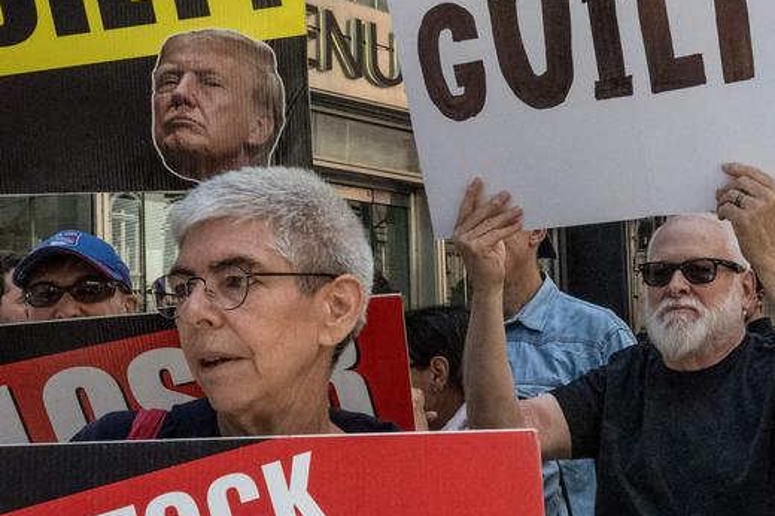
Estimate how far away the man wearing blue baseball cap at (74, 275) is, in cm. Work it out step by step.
Edge pixels: (13, 278), (132, 278)
Physical span ≈ 27.5 cm
Span in pixels = 132 − 13 = 119 px
Focal length ≈ 1340 px
Distance from the camera = focal length × physical span ÷ span in pixels = 1340 × 27.5 ÷ 119 = 309.7 cm
